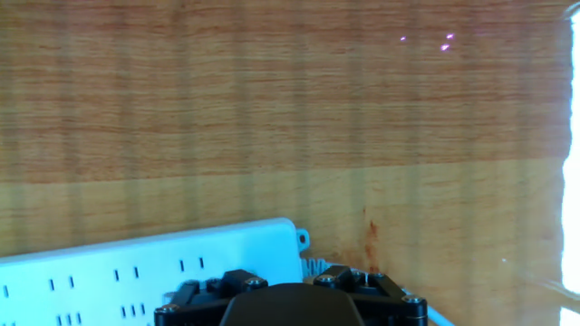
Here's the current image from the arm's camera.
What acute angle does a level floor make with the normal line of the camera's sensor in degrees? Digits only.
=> 85
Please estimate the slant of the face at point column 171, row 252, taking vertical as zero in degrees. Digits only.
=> 88
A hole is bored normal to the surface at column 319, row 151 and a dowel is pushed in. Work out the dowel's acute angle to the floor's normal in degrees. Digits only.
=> 0
